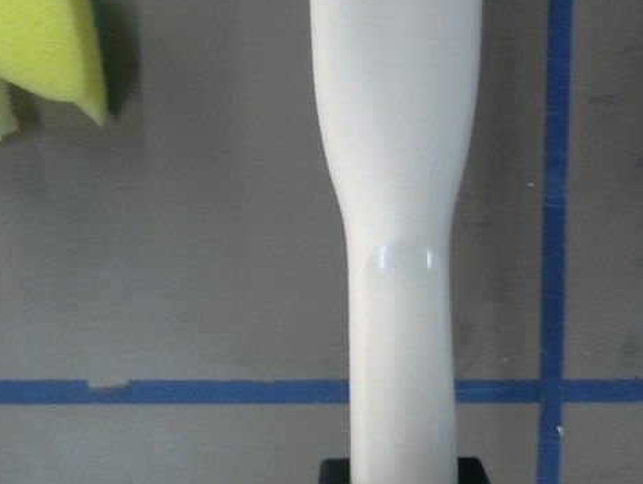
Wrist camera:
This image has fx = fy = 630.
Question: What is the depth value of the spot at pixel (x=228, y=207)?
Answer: 25.3 centimetres

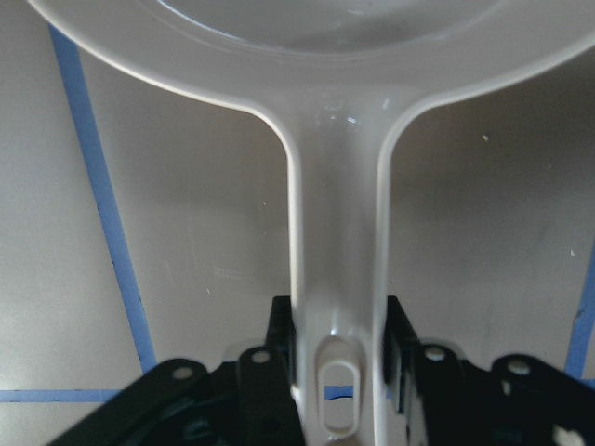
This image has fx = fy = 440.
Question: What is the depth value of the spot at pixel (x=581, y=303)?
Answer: 22.2 centimetres

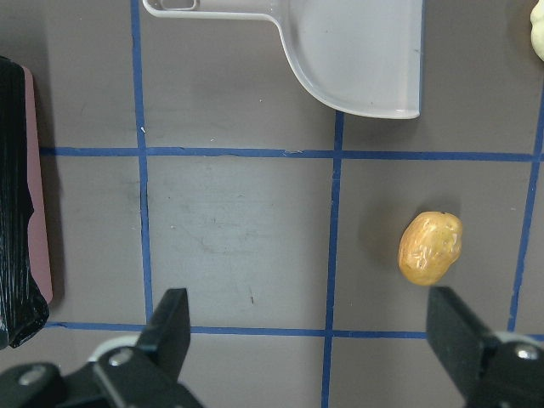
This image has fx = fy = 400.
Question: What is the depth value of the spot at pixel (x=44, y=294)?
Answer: 49.0 centimetres

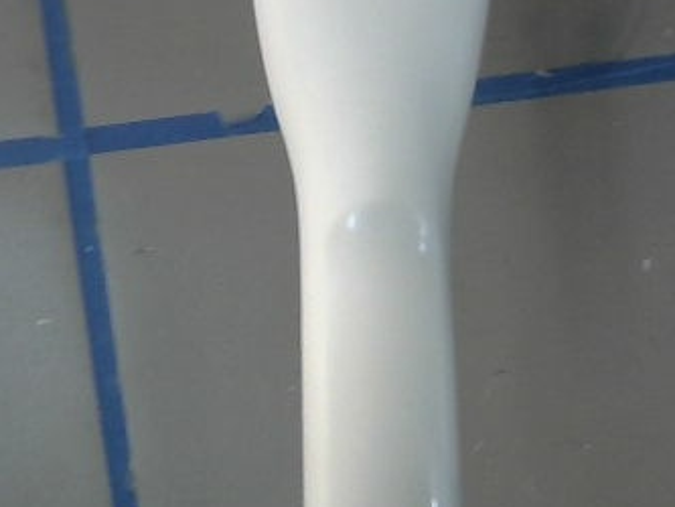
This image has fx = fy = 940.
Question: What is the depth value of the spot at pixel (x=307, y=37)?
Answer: 14.9 centimetres

